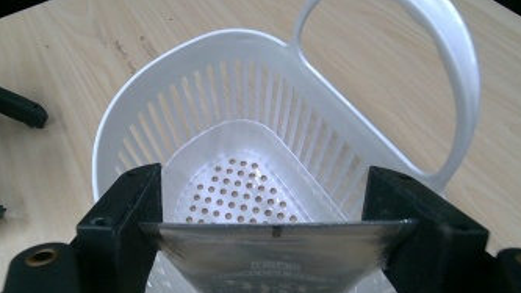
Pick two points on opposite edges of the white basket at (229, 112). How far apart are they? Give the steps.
Real span ≈ 13.9 cm
Opposite edges: (114, 97), (477, 97)
Span in the image = 477 − 114 = 363 px
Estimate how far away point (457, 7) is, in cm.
32.6
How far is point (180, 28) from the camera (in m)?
0.335
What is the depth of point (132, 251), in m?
0.076
